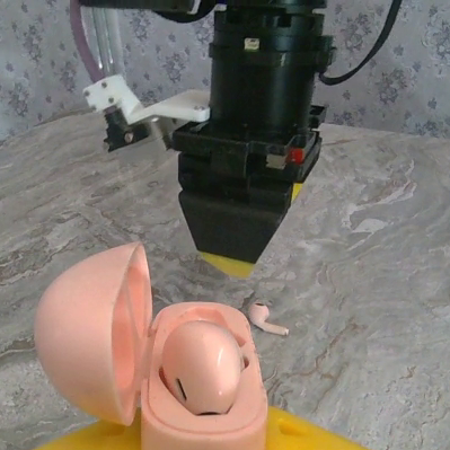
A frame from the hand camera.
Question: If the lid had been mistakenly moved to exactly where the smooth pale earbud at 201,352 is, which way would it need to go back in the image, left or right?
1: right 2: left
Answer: 2

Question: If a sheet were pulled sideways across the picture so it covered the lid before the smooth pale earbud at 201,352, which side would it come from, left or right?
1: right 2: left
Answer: 2

